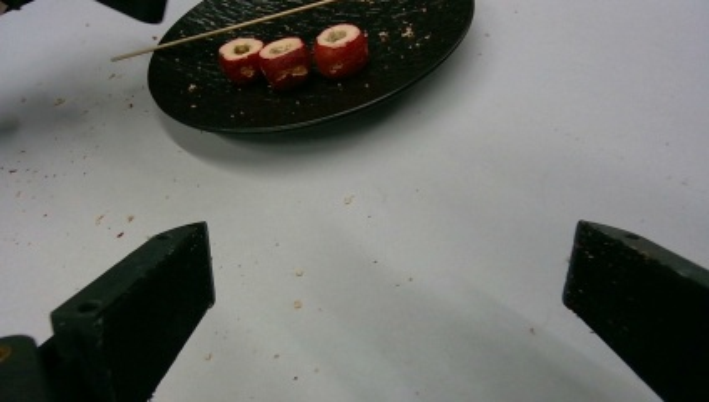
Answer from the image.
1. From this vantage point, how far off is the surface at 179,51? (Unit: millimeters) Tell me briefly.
Roughly 247mm.
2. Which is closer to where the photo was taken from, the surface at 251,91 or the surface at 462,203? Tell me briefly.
Going with the surface at 462,203.
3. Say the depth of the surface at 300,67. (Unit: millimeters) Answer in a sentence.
It's 200mm away.
